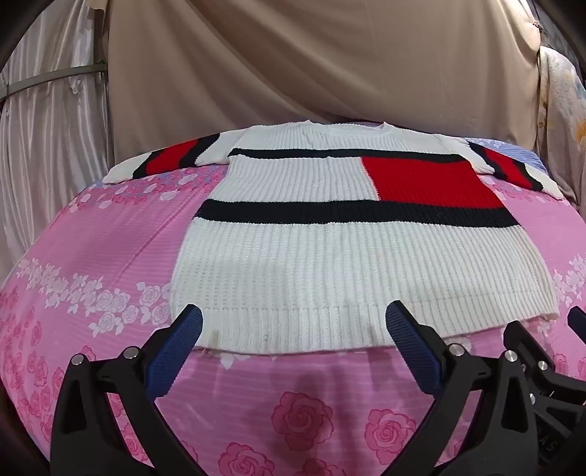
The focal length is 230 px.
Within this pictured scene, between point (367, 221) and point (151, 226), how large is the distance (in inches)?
10.83

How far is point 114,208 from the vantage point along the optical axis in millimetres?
326

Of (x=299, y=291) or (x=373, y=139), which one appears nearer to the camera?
(x=299, y=291)

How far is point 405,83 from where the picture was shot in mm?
409

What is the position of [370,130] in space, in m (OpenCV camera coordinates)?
(0.183, -0.253, 0.462)

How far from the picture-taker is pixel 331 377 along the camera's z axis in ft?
0.399

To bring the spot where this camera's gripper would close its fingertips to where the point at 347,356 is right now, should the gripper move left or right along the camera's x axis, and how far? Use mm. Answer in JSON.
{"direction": "right", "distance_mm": 37}

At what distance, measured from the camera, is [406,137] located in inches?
16.84

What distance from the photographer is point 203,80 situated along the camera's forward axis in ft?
1.584

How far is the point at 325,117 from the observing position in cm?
56.5

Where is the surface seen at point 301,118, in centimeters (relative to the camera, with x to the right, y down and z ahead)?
(2.6, -33.5, 56.7)

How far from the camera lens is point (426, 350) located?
0.214ft

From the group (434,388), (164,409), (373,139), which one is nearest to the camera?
(434,388)

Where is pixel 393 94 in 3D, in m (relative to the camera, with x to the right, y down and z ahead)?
(0.253, -0.361, 0.441)

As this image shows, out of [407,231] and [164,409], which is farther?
[407,231]

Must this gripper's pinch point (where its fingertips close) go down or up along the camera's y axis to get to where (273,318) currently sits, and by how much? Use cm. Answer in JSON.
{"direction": "down", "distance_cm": 2.4}

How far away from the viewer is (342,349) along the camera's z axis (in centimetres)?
13.6

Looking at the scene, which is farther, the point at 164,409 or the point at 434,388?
the point at 164,409

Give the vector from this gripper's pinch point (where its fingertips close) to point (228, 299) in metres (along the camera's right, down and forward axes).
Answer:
(-0.051, 0.014, 0.042)

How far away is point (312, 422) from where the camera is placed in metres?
0.099

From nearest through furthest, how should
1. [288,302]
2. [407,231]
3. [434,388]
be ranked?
[434,388] < [288,302] < [407,231]

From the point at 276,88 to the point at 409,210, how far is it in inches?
19.25

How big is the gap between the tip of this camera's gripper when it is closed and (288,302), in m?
0.041

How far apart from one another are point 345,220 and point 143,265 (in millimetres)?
230

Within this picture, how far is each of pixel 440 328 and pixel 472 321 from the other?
0.036m

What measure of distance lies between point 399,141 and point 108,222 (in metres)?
0.581

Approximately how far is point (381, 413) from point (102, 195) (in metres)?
0.618
